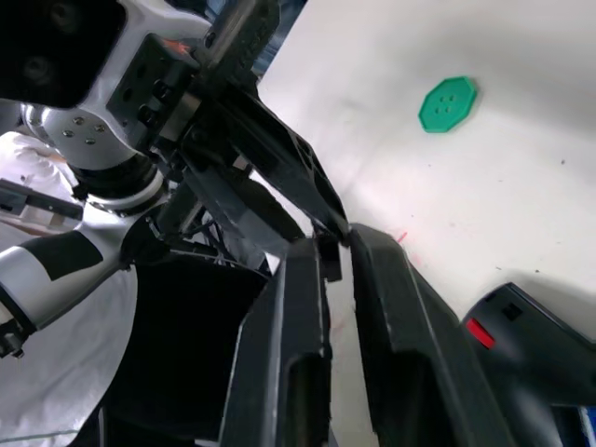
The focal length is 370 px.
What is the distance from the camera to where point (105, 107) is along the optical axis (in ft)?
0.434

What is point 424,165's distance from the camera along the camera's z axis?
0.275m

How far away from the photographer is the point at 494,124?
0.782 ft

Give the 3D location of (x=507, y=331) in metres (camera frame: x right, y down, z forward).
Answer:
(0.099, 0.054, 0.168)

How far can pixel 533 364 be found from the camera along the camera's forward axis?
6.09 inches

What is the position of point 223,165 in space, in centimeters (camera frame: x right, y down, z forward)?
(-2.6, -1.9, 12.8)

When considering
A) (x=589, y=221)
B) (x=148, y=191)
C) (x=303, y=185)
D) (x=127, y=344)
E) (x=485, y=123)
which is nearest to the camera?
(x=303, y=185)

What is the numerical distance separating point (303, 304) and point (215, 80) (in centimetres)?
9.3

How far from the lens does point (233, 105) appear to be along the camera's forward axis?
0.127 metres

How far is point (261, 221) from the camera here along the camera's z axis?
0.355 feet

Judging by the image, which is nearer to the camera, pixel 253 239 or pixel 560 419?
pixel 253 239

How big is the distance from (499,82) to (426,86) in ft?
0.213

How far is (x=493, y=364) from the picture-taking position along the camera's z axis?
0.167 meters

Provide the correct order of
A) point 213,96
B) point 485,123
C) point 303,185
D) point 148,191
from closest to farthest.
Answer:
point 303,185, point 213,96, point 485,123, point 148,191

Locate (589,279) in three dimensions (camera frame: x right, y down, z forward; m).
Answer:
(0.140, 0.030, 0.169)

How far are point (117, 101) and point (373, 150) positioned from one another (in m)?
0.241

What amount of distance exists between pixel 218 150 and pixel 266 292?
0.251 feet

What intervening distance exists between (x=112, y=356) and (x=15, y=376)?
0.148 m

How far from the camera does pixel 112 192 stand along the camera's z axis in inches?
10.66

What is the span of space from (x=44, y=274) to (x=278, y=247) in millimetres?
257

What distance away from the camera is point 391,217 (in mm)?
284

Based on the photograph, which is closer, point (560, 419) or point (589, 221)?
point (560, 419)
